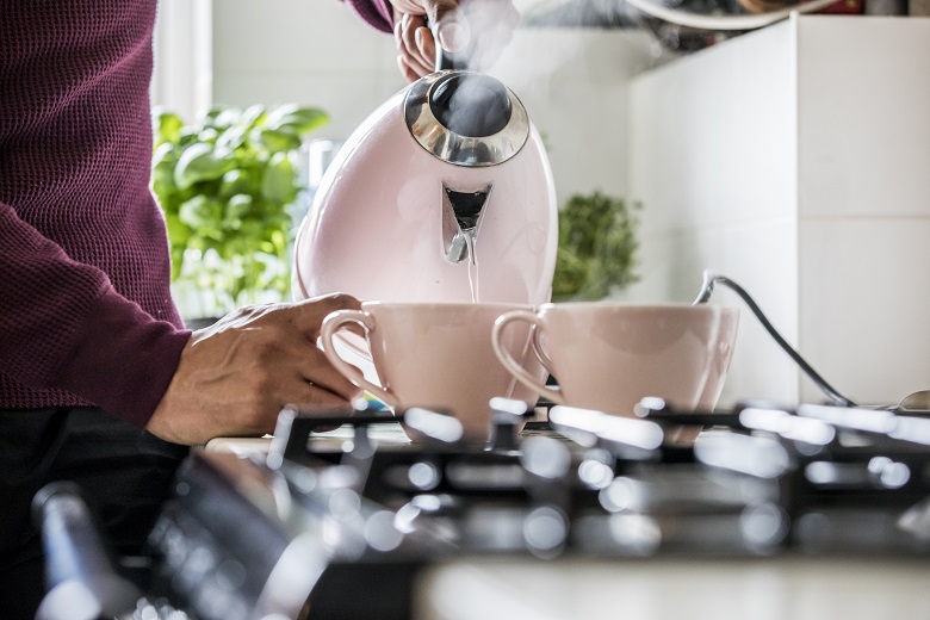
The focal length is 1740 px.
Before I do anything, I need to know how wide the chrome kettle lid is. Answer in millimeters.
84

Before I do anything, I need to know how wide the electric kettle is. Answer in millimeters.
182

How long is the pink teacup located at (626, 352) please in millimeters?
126

Order the chrome kettle lid and the pink teacup located at (626, 352) by distance to the camera: which is closest?
pink teacup

Can you tell how far the electric kettle is from the camera in millimeters?
1129

